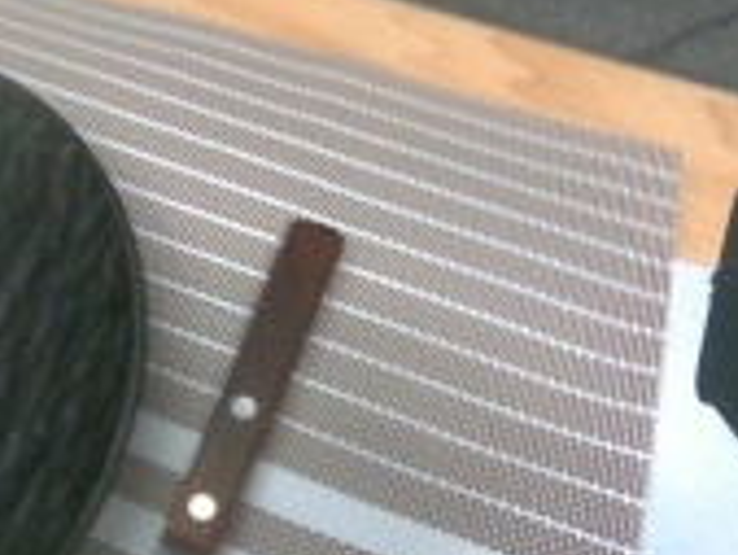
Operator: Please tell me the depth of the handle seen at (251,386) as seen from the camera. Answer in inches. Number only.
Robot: 9.6
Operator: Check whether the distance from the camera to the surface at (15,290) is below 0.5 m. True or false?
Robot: true
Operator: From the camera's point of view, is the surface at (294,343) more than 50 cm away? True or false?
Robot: false
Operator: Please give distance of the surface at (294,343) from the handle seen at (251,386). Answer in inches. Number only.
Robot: 0.7
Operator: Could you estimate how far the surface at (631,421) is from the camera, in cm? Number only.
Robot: 26.5
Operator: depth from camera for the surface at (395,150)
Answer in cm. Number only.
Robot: 30.5
